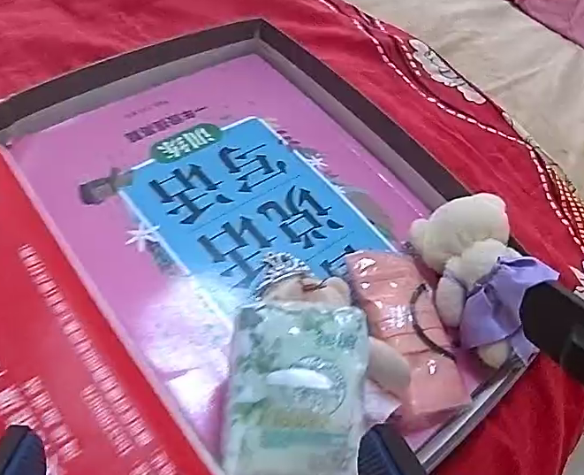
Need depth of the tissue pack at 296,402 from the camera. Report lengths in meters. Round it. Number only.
0.20
